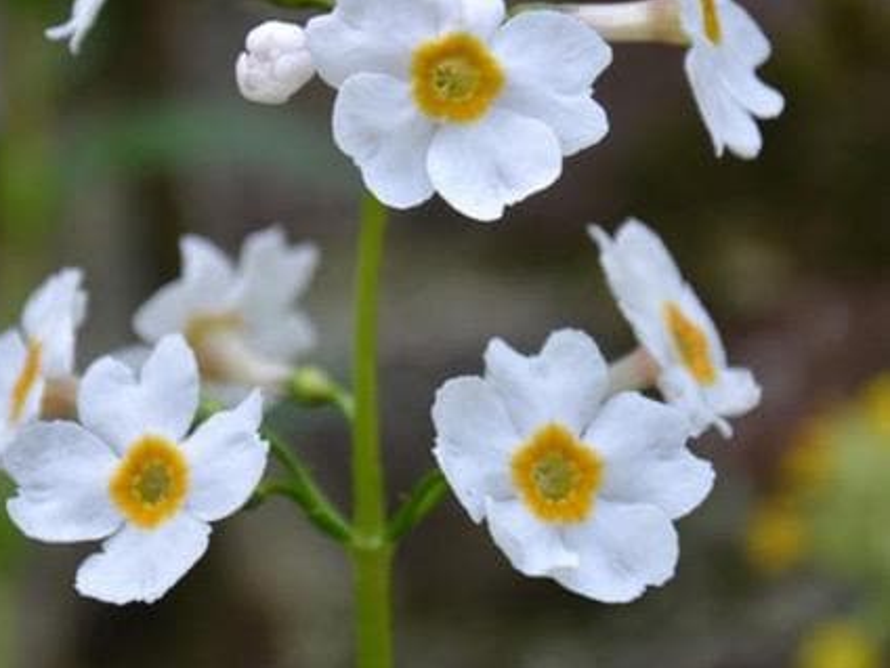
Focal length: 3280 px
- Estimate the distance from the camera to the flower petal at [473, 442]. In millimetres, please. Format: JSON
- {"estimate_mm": 242}
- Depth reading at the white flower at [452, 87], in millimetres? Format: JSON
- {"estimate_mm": 243}
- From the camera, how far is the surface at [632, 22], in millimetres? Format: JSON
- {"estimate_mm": 262}
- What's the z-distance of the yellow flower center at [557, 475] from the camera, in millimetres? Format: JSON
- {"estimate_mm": 246}
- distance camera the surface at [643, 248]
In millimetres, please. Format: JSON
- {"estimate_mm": 267}
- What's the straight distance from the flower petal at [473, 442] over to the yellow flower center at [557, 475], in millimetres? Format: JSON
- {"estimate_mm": 8}
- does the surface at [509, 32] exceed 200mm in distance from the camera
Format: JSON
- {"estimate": true}
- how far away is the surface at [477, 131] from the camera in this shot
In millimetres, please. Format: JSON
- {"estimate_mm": 241}
